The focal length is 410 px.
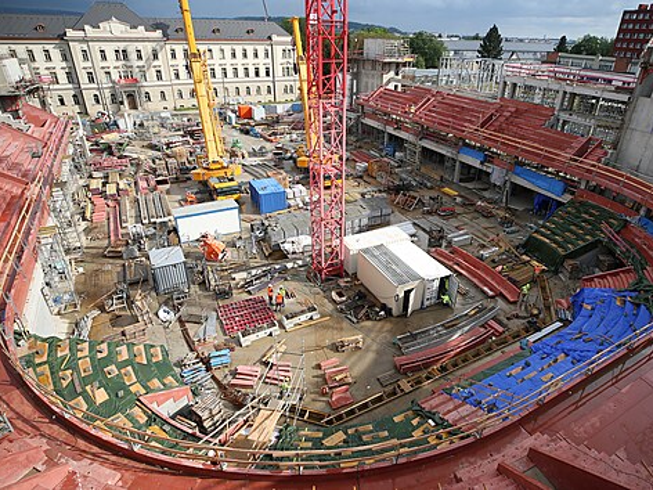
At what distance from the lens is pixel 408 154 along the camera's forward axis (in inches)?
1740

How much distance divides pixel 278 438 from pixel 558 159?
2654cm

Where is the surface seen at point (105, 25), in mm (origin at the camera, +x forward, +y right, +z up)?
(62778, -32012, 32147)

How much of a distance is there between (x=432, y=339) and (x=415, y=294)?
2.76 metres

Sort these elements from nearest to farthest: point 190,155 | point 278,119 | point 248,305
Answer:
point 248,305 < point 190,155 < point 278,119

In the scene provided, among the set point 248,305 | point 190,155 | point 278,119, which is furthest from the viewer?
point 278,119

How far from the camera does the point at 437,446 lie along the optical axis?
10876 mm

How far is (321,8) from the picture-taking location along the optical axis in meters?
18.6

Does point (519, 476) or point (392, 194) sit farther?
point (392, 194)

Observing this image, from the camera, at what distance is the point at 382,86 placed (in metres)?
53.7

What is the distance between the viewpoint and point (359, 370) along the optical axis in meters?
18.2

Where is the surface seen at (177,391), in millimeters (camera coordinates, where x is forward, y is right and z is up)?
(15382, -5356, -5323)

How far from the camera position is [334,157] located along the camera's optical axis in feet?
75.2

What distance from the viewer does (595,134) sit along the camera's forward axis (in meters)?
32.7

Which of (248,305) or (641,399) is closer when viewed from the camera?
(641,399)

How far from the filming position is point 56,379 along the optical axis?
1450 cm

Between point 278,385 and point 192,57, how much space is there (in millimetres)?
26168

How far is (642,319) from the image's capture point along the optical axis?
632 inches

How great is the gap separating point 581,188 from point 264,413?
84.7 ft

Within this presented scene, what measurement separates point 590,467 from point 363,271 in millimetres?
16355

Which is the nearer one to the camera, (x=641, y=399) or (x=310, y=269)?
(x=641, y=399)

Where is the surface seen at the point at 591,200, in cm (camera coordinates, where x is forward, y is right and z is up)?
(2658, 1842, 313)

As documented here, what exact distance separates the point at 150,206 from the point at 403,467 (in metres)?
29.1
